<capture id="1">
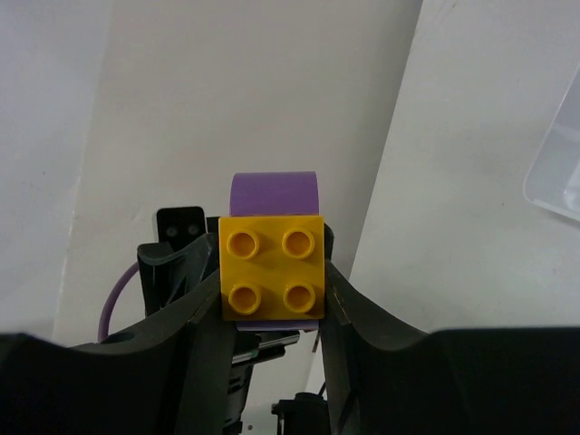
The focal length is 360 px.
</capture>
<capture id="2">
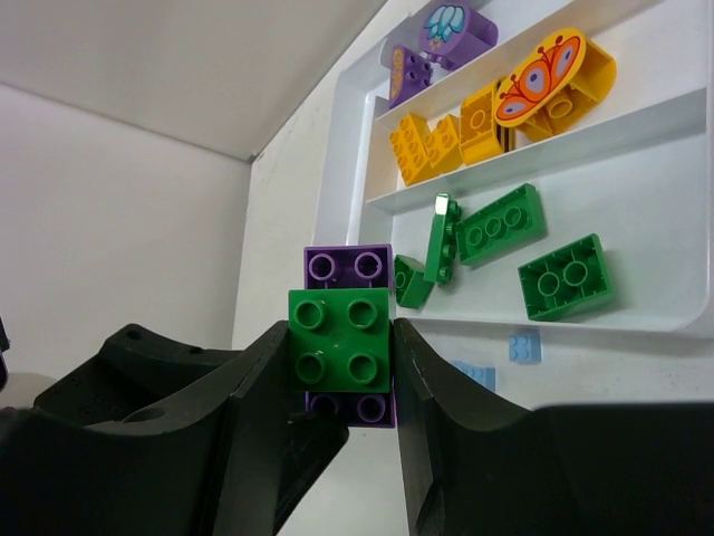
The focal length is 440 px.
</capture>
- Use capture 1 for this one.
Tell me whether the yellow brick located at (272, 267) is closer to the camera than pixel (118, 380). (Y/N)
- N
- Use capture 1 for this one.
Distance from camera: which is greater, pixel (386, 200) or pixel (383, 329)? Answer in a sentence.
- Pixel (386, 200) is further.
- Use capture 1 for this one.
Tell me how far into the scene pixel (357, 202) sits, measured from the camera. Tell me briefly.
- Approximately 77.8 cm.
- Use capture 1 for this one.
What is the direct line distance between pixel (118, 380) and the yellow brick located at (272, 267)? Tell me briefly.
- Roughly 6.3 cm.
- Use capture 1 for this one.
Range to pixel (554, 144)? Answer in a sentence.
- That's 28.6 cm.
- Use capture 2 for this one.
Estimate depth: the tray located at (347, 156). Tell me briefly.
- Close to 49.2 cm.
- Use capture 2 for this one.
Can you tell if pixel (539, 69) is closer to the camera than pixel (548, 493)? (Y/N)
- N
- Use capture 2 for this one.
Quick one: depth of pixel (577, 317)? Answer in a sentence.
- The depth is 23.8 cm.
